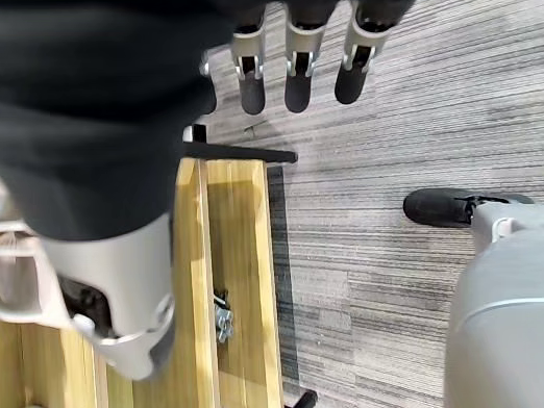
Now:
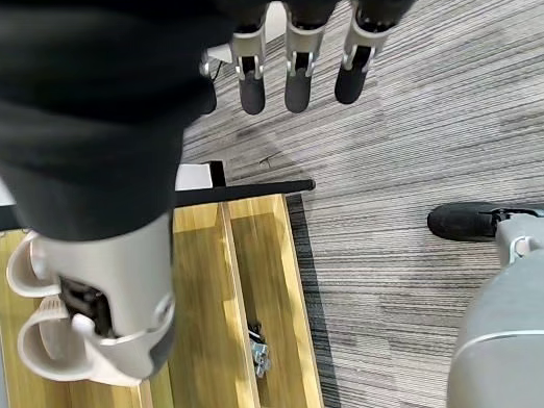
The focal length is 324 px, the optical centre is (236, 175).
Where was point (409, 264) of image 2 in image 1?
[379, 244]
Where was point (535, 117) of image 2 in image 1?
[522, 108]
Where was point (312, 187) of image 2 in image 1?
[294, 160]
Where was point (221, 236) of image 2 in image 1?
[195, 195]
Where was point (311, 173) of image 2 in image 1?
[295, 145]
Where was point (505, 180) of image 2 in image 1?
[484, 168]
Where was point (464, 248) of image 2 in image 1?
[435, 232]
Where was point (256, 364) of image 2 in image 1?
[219, 329]
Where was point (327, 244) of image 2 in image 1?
[303, 218]
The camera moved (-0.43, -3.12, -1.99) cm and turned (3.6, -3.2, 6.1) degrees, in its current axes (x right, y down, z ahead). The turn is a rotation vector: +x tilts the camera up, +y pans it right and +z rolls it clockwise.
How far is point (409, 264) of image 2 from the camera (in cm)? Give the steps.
In image 1: (379, 244)
Lens distortion: small
With the camera's turn undone = (379, 244) rotated by (-3.6, 3.2, -6.1) degrees = (411, 250)
Disparity in y = 250 - 264 = -14 px
Pixels from centre = 250 - 175 = 75 px
Depth = (focal length · move down - pixels from centre · move ahead) / disparity = (324 · (-3.12) - 75 · (-1.99)) / (-14) = (-1010.88 - (-149.25)) / (-14) = -861.63 / (-14) = 61.5 cm
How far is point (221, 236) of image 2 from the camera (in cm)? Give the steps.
In image 1: (195, 195)
Lens distortion: small
With the camera's turn undone = (195, 195) rotated by (-3.6, 3.2, -6.1) degrees = (216, 219)
Disparity in y = 219 - 236 = -17 px
Pixels from centre = 219 - 175 = 44 px
Depth = (focal length · move down - pixels from centre · move ahead) / disparity = (324 · (-3.12) - 44 · (-1.99)) / (-17) = (-1010.88 - (-87.56)) / (-17) = -923.32 / (-17) = 54.3 cm
